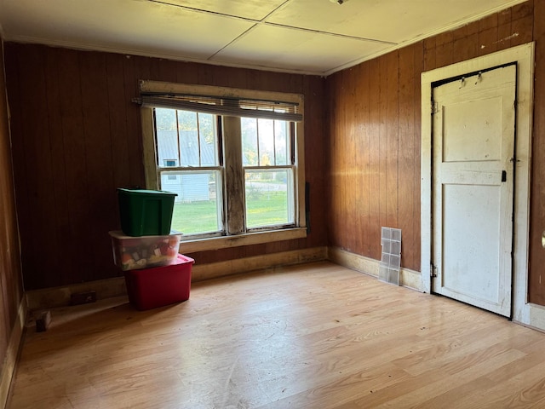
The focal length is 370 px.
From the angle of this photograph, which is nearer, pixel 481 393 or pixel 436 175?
pixel 481 393

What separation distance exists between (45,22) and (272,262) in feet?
10.9

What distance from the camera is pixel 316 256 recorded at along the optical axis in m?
4.97

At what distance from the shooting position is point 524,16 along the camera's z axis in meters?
2.71

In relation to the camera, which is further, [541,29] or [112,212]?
[112,212]

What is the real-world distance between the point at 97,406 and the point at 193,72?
3.25m

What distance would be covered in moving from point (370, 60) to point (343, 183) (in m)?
1.47

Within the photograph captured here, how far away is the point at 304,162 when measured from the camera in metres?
4.77

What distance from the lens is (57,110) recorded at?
3439mm

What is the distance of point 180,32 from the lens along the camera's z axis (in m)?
3.25

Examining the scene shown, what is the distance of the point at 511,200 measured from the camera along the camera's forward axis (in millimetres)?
2861

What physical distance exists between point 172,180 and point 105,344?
5.97 feet

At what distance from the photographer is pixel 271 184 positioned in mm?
4664

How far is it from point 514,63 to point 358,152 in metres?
1.84

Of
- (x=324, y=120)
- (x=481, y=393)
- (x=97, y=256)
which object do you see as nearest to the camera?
(x=481, y=393)

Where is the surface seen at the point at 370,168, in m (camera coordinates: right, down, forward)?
(1.12, -0.41, 4.23)

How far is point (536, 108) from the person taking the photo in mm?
2684

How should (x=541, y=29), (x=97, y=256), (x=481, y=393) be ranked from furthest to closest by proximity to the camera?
1. (x=97, y=256)
2. (x=541, y=29)
3. (x=481, y=393)

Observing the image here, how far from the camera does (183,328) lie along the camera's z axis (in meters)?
2.96

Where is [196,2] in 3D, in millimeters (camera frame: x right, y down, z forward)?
(-550, -1453, 2670)

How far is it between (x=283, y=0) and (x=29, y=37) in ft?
7.49

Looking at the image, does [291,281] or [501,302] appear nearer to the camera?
[501,302]

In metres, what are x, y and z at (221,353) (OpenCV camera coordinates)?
(-0.35, 1.02, 2.54)
